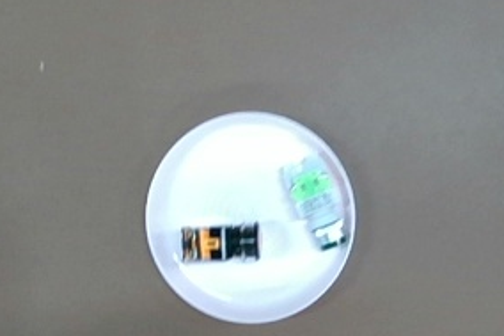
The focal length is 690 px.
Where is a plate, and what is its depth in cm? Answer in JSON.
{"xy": [220, 175], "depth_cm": 61.6}
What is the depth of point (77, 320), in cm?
63.4
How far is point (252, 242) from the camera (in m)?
0.61
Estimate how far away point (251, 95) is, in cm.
61.2
